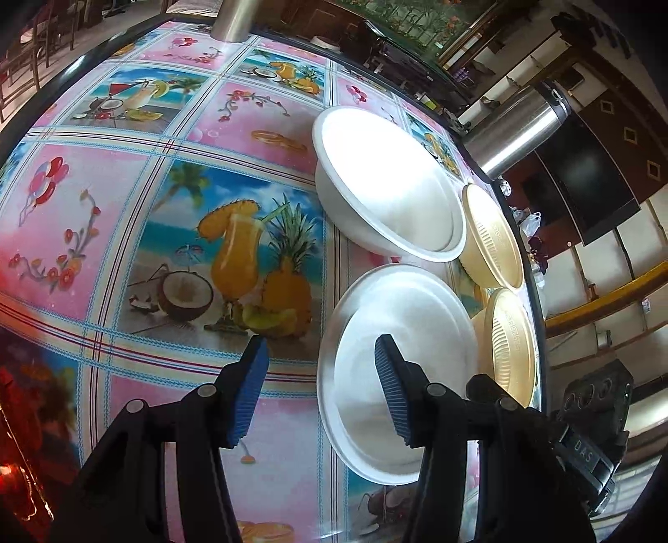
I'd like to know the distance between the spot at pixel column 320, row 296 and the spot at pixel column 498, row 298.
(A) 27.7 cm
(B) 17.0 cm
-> (B) 17.0 cm
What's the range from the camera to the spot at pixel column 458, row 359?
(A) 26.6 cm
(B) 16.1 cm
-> (B) 16.1 cm
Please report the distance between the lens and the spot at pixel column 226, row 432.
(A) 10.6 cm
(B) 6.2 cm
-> (B) 6.2 cm
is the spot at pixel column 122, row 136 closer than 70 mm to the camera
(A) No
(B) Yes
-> (A) No
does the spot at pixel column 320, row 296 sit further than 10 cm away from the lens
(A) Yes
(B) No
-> (A) Yes
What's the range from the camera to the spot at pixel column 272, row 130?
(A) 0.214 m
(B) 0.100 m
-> (A) 0.214 m
